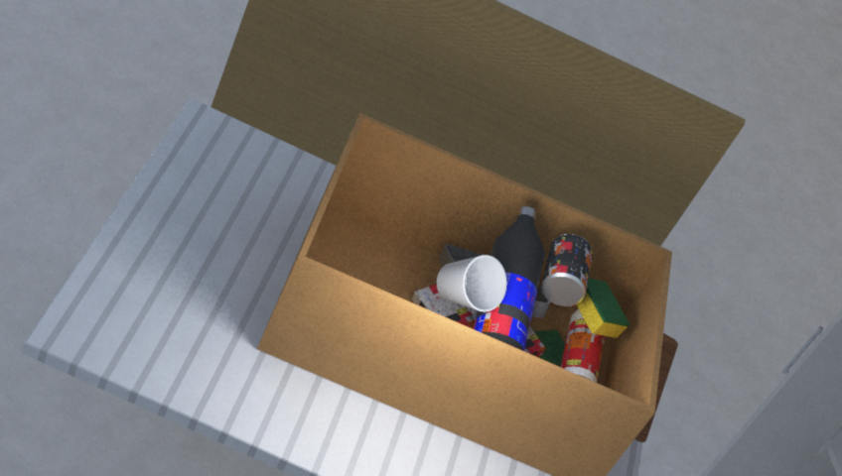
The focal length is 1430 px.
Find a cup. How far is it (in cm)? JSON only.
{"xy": [473, 283], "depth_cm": 233.4}
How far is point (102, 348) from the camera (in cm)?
219.1
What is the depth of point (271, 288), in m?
2.41
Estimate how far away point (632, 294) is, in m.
2.58
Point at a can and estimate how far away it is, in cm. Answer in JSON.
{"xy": [567, 270], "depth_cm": 236.7}
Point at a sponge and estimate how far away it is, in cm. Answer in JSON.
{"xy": [602, 309], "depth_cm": 242.7}
